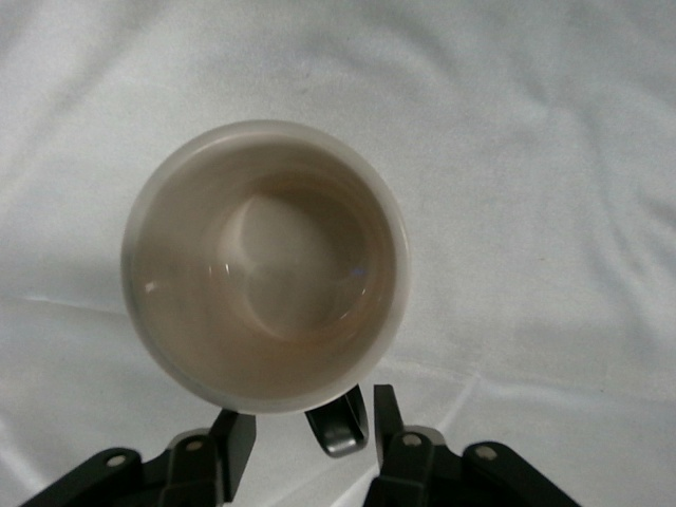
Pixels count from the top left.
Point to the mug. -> (264, 264)
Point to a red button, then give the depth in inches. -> This image doesn't seem to have a red button in it.
